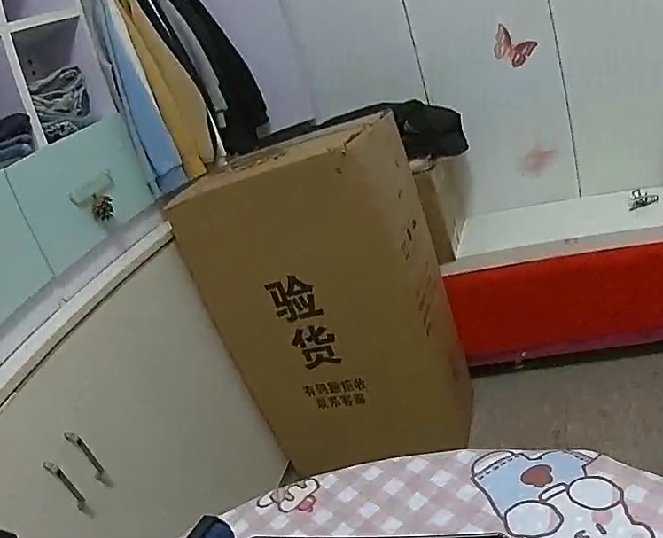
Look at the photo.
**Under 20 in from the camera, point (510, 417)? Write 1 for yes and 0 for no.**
0

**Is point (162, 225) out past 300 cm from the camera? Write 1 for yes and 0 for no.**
0

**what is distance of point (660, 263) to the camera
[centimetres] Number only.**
118.0

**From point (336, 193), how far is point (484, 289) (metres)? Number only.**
0.568

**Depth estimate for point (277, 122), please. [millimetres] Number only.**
1616

